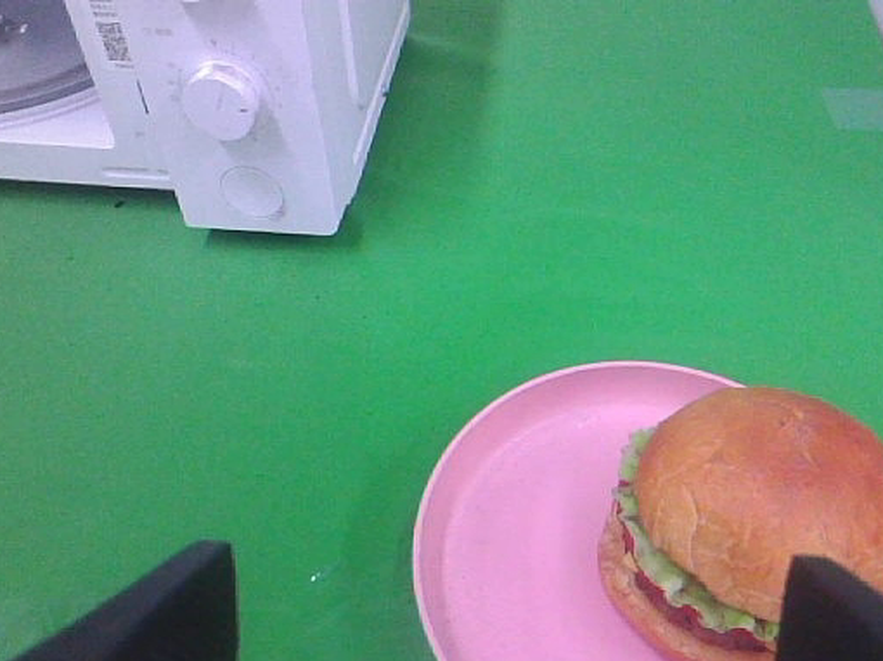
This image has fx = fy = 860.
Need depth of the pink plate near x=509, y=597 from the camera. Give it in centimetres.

38.6 cm

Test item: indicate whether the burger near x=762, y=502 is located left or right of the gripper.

right

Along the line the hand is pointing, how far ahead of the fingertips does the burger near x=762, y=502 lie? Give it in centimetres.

17.8 cm

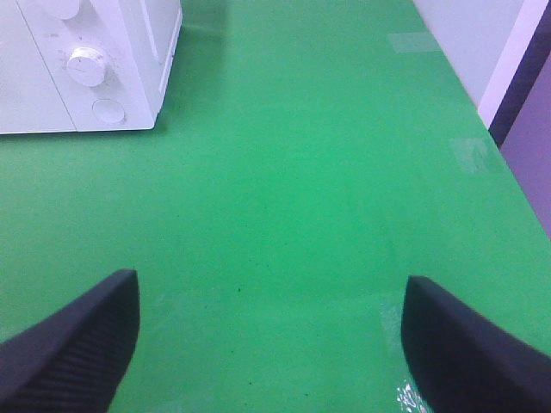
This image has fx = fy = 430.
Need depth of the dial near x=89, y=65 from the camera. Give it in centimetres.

43.3 cm

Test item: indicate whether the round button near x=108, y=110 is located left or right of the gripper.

left

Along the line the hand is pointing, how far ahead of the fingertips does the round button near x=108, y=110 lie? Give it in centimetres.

39.7 cm

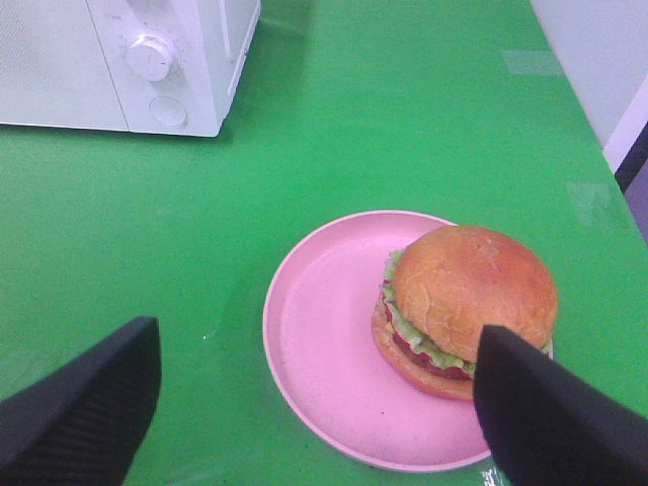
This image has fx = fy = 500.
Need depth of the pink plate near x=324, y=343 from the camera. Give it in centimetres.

38.9 cm

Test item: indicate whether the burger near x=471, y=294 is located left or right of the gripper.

right

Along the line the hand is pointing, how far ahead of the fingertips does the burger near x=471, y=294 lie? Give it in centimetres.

17.7 cm

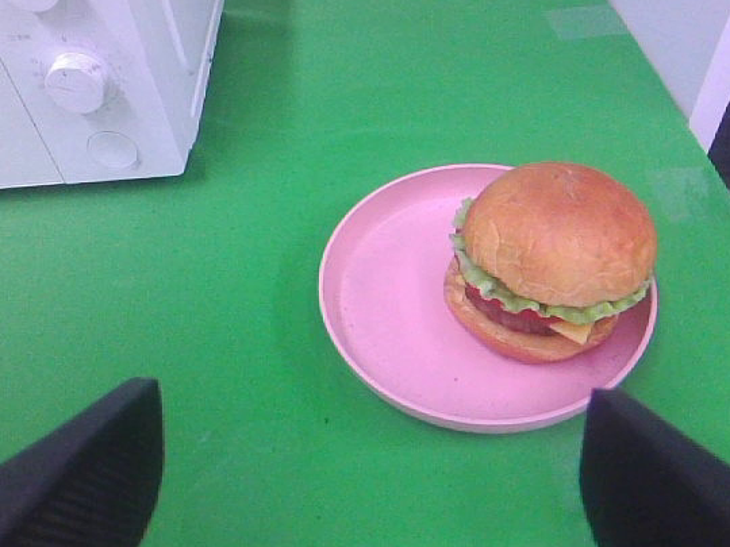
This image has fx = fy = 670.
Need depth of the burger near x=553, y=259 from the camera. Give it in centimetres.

35.0 cm

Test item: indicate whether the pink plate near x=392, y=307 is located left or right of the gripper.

right

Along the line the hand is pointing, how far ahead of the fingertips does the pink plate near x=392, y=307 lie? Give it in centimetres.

29.9 cm

